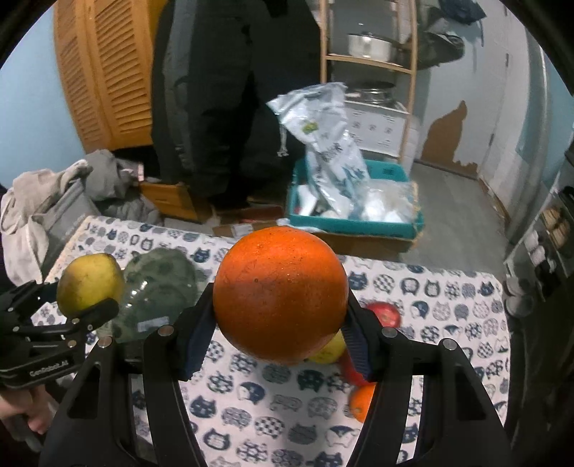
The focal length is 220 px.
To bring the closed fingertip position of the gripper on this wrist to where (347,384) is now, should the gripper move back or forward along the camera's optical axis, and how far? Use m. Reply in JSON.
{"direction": "forward", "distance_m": 0.135}

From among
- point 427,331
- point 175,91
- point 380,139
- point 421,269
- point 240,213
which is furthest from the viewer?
point 240,213

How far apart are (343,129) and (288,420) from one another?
2.190 ft

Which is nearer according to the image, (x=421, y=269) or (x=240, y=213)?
(x=421, y=269)

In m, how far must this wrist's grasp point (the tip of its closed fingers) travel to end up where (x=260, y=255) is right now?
0.049

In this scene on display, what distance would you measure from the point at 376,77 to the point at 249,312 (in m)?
1.025

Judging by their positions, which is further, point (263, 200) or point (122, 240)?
point (263, 200)

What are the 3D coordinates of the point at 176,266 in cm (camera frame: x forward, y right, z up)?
(42.4, -20.9, -7.0)

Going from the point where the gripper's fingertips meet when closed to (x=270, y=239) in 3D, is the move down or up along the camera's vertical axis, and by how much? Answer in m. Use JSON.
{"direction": "up", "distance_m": 0.033}

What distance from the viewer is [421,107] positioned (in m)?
0.742

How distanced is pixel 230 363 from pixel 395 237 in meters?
0.467

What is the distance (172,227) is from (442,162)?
1.876 meters

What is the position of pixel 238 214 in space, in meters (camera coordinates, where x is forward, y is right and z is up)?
(0.875, -0.155, 0.071)

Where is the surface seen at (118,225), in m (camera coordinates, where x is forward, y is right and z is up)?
(0.502, -0.443, 0.019)

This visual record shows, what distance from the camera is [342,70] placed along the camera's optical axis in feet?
2.381

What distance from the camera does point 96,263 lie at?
0.143m

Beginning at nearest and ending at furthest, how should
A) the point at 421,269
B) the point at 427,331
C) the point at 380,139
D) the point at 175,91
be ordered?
the point at 427,331 < the point at 421,269 < the point at 175,91 < the point at 380,139

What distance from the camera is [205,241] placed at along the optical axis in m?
0.445

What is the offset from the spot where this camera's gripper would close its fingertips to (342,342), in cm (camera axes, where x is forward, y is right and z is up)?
(13.6, 8.7, -11.2)

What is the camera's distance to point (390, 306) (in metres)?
0.286

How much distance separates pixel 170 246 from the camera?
449 millimetres

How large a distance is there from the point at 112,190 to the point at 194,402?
87.8 cm

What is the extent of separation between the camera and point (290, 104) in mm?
443

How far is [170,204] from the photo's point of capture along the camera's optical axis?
37.87 inches

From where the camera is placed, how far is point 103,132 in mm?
727

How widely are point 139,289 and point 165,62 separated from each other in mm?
607

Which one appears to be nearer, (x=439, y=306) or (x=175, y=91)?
(x=439, y=306)
